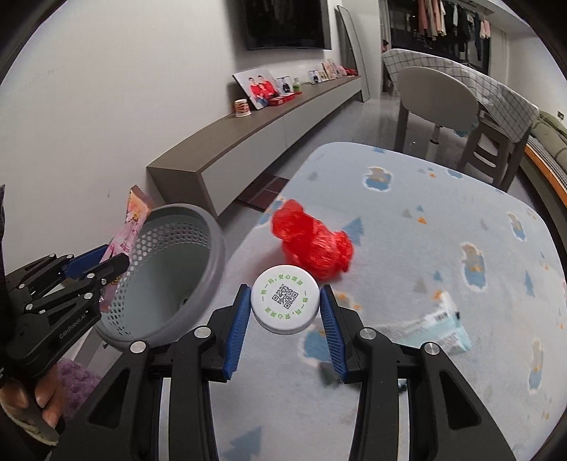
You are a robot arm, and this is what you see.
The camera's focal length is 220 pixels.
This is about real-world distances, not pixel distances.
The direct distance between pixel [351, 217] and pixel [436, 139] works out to 915 millimeters.
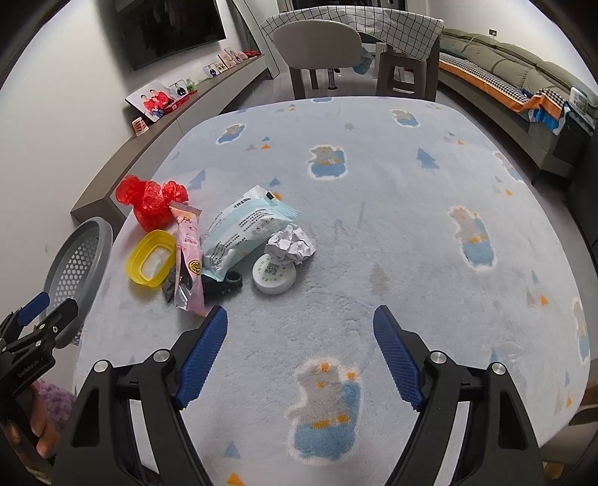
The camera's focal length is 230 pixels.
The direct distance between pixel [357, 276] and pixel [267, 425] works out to 149 millimeters.
